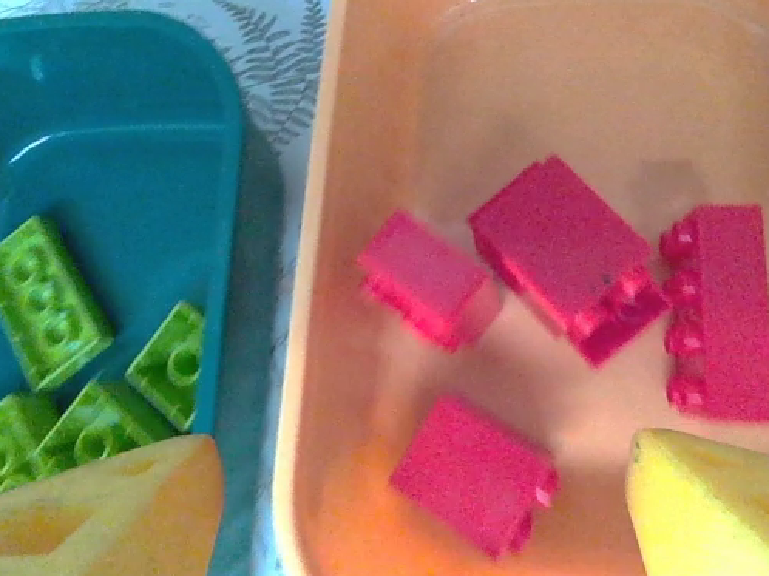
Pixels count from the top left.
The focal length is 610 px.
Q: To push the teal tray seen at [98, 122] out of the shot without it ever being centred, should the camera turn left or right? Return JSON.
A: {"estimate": "right"}
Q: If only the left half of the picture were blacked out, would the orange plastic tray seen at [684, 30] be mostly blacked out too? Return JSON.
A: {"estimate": "no"}
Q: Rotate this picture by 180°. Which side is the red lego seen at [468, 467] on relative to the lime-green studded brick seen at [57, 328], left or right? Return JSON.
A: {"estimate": "left"}
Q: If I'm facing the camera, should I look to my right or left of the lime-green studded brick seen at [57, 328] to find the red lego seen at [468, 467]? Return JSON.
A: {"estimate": "left"}
